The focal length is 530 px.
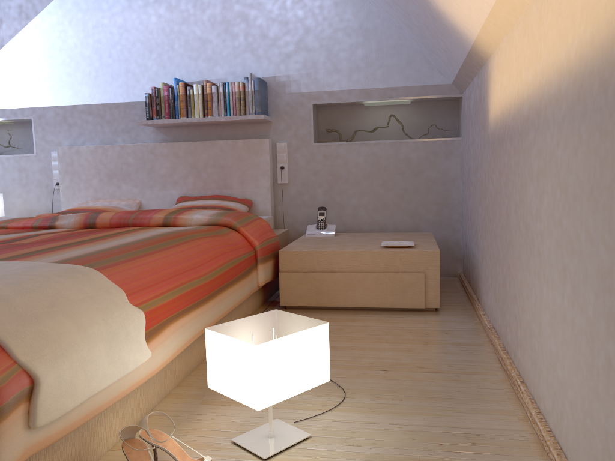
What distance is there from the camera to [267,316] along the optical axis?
162 cm

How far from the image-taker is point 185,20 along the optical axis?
382 cm

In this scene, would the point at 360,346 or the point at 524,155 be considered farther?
the point at 360,346

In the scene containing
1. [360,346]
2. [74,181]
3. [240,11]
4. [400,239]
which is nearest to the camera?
[360,346]

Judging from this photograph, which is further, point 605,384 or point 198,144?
point 198,144

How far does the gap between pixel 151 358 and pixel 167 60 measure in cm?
288

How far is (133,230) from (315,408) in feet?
4.36

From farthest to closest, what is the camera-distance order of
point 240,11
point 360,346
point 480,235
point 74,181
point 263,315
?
point 74,181
point 240,11
point 480,235
point 360,346
point 263,315

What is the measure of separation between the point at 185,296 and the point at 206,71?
2439mm

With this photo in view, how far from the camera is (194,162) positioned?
3823mm

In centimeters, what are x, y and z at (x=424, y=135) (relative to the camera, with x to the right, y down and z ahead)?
(86, -70, 390)

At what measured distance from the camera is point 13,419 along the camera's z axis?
103 centimetres

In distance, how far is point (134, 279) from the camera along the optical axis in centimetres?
164

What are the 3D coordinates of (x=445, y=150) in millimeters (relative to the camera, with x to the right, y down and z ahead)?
(935, -542, 3599)

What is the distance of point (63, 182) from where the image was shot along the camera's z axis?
4.03m

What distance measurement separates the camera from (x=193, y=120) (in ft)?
12.0

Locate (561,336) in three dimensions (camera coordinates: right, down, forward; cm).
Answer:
(63, 26, 131)

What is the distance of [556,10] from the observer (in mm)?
1335

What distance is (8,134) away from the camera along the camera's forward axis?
14.3 feet

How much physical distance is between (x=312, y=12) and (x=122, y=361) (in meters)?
2.96

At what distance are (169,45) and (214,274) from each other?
2393 millimetres

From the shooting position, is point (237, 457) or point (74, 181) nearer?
point (237, 457)

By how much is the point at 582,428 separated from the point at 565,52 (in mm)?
861
